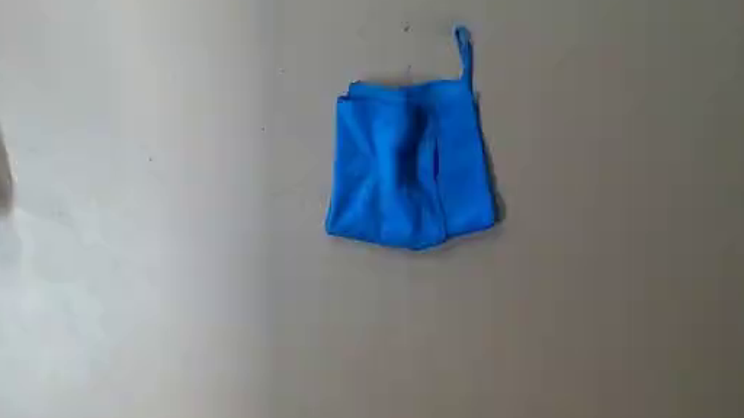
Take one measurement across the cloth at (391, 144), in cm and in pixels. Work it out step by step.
Physical span: about 13.7 cm
Opposite edges: (336, 152), (480, 132)
Apparent span = sqrt((480 - 336)^2 + (152 - 132)^2) = 145 px
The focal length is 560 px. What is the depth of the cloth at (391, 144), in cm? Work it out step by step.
Distance = focal length * physical span / apparent span = 560 * 13.7 / 145 = 52.9 cm
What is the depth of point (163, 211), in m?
0.56
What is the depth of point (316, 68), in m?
0.52
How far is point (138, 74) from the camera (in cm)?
52.3
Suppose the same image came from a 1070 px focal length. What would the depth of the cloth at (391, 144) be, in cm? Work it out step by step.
Distance = focal length * physical span / apparent span = 1070 * 13.7 / 145 = 101.1 cm
